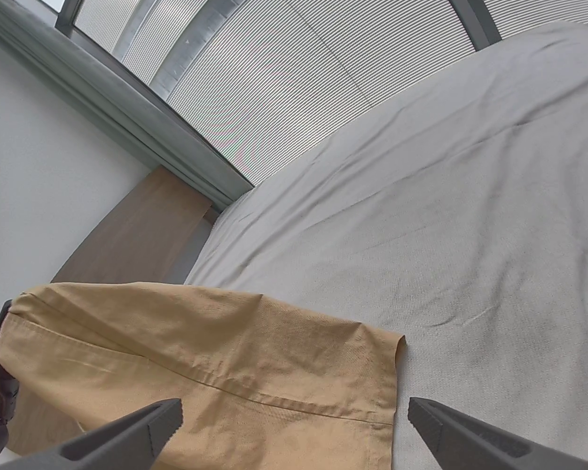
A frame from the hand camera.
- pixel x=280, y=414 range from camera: 21.5 centimeters
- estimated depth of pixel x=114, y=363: 18.7 centimeters
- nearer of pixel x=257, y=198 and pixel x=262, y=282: pixel x=262, y=282
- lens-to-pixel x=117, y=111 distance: 107.9 centimeters
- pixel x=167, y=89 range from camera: 118.1 centimeters
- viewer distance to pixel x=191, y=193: 139.9 centimeters
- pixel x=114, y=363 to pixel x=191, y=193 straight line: 134.1 centimeters
